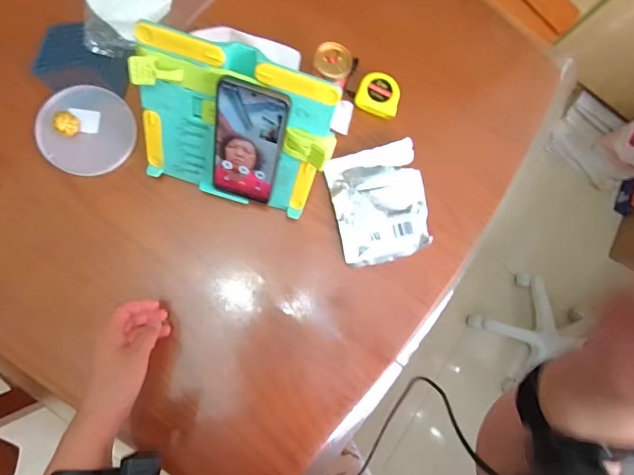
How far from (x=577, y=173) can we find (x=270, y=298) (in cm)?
123.7

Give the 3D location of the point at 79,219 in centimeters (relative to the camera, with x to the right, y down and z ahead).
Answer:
(-30.2, -2.3, 50.9)

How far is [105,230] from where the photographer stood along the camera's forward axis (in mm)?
513

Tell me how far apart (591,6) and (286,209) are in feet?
3.425

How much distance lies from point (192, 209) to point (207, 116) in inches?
5.25

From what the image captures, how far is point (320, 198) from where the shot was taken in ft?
1.788

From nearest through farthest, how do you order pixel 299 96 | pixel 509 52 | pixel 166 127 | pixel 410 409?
pixel 299 96 < pixel 166 127 < pixel 509 52 < pixel 410 409

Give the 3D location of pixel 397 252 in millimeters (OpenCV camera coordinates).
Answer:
(107, 20, 536)

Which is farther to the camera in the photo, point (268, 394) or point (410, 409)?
point (410, 409)

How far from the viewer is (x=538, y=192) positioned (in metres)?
1.411

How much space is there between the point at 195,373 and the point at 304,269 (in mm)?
193

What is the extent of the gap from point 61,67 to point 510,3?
3.179 feet

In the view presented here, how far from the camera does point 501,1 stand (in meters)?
0.962

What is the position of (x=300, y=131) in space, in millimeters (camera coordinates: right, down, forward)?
(-17, -115, 432)

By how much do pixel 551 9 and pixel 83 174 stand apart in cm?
105.2

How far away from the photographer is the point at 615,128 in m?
1.191

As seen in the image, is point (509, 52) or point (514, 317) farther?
point (514, 317)

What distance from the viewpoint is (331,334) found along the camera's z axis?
53.8 cm

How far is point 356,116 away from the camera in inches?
23.00

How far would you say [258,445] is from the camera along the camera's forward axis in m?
0.497

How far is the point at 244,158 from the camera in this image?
1.536 ft

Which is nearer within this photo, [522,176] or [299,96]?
[299,96]

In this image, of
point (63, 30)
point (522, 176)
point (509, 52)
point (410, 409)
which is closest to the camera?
point (63, 30)
